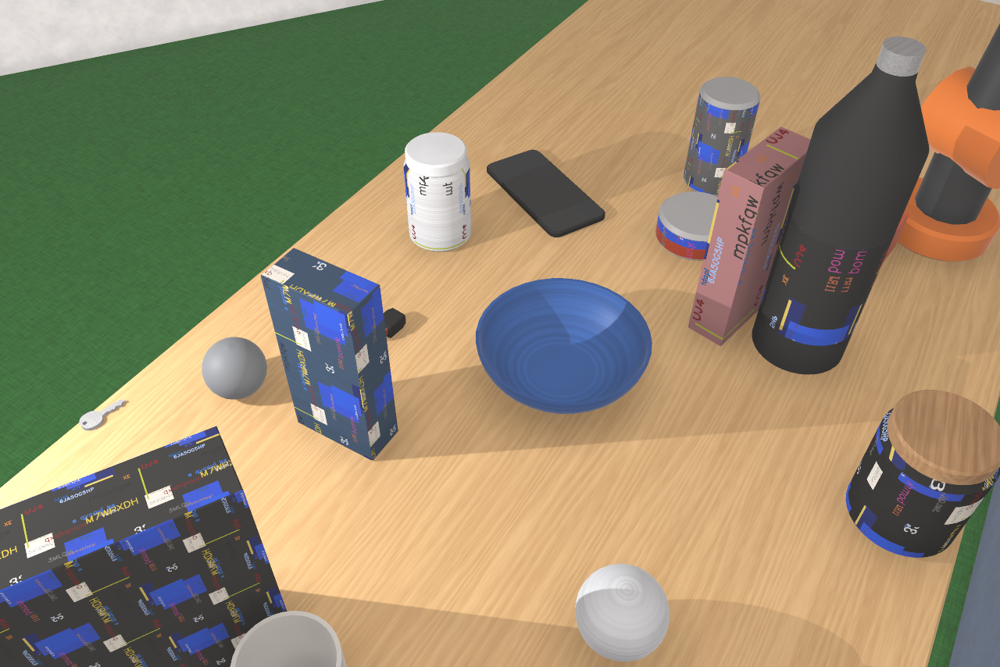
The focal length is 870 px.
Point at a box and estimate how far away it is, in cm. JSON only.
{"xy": [746, 233], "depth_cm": 75.2}
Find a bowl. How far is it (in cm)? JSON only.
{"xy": [563, 344], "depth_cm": 84.5}
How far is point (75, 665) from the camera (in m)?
0.517
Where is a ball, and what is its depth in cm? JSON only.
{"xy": [622, 612], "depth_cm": 58.9}
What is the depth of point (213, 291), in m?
2.052
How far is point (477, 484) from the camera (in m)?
0.736
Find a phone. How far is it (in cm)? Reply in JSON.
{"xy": [545, 193], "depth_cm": 100.8}
